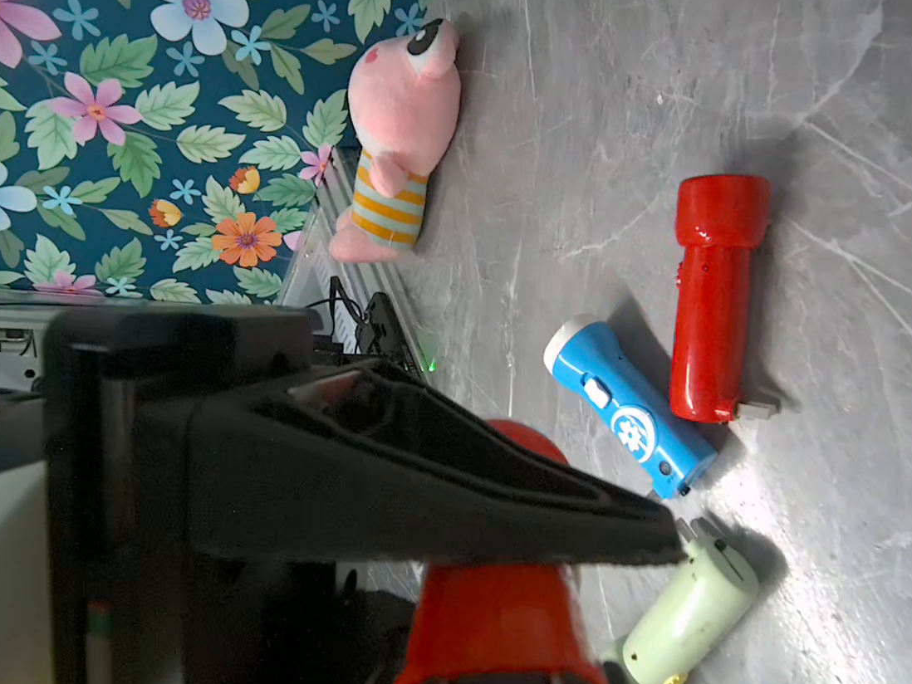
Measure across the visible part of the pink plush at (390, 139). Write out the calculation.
Real size: about 7.9 cm
Opposite edges: (358, 136), (447, 146)
Size in pixels = sqrt((447 - 358)^2 + (146 - 136)^2) = 90 px
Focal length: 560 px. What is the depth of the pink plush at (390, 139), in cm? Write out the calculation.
Distance = focal length * real size / size in pixels = 560 * 7.9 / 90 = 49.2 cm
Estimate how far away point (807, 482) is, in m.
0.284
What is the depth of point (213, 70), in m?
0.576
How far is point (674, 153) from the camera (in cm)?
33.9
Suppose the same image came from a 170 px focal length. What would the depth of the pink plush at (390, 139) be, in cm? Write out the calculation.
Distance = focal length * real size / size in pixels = 170 * 7.9 / 90 = 14.9 cm
